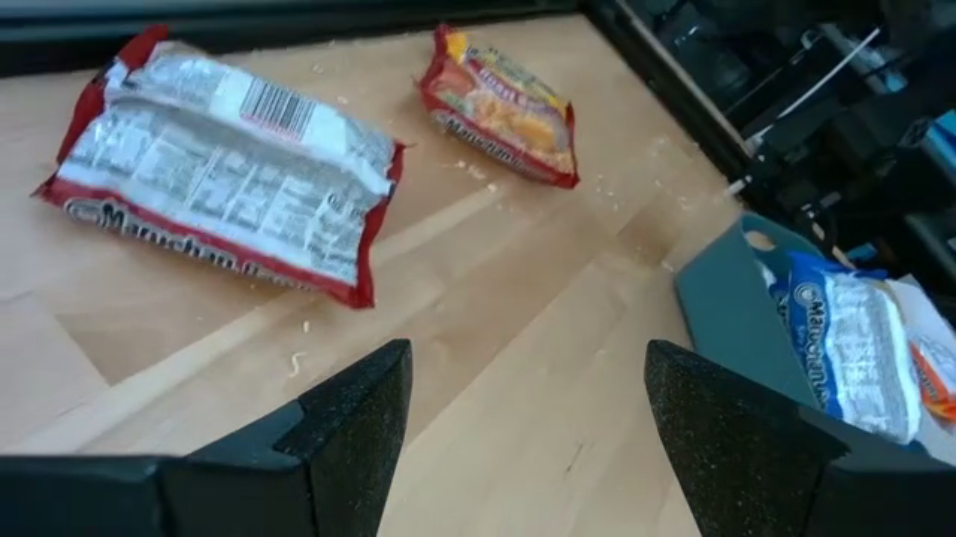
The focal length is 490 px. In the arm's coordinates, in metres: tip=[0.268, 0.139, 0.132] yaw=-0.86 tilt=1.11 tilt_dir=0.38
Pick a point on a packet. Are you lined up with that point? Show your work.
Packet: pixel (489, 102)
Where the gripper would land if it went straight down: (323, 491)
Gap right in the image ≈ 0.052 m
Gap up in the image ≈ 0.269 m
Image right, in the arm's axes = (cos(yaw), sin(yaw)) = (cos(-0.86), sin(-0.86)) = (0.652, -0.758)
Image up, in the arm's axes = (-sin(yaw), cos(yaw)) = (0.758, 0.652)
Move = gap right × image right + gap up × image up = 0.052 × (0.652, -0.758) + 0.269 × (0.758, 0.652) = (0.238, 0.136) m
New position = tip + move = (0.268, 0.139) + (0.238, 0.136) = (0.506, 0.275) m
Distance to move = √(0.238² + 0.136²) = 0.274 m
Lined up (within 0.02 m)? 0.274 ≥ 0.02, so no
